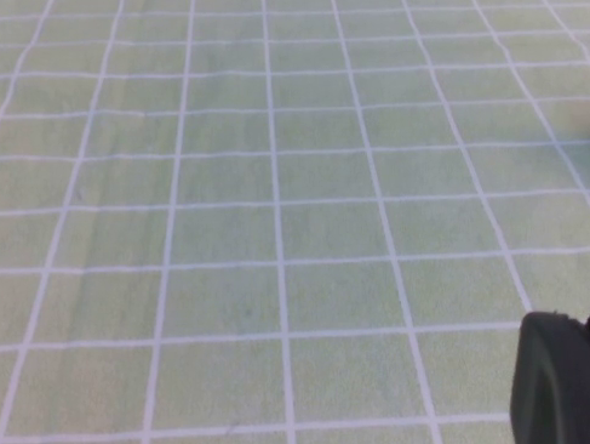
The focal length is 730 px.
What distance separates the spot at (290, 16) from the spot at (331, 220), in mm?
My estimate is 207 millimeters.
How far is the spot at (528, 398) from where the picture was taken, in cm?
The depth is 10.6 centimeters.
